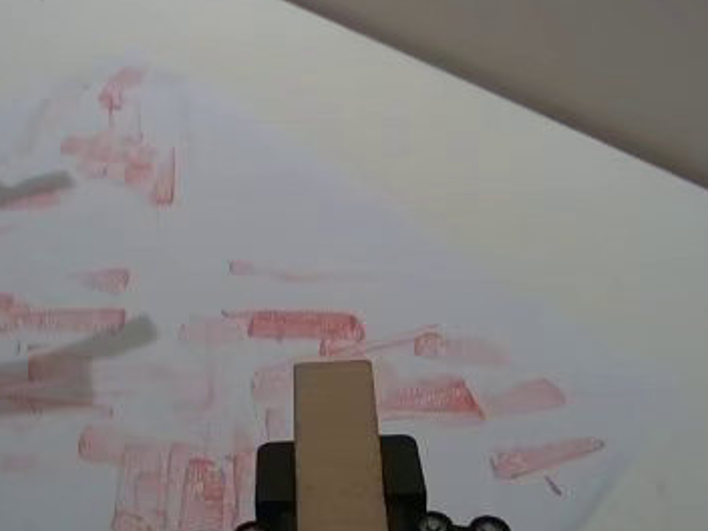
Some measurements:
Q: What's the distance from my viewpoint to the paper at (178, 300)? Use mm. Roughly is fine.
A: Approximately 294 millimetres
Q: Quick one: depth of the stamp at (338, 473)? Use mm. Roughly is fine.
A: Approximately 158 millimetres
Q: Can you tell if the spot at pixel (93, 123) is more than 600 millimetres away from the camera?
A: No
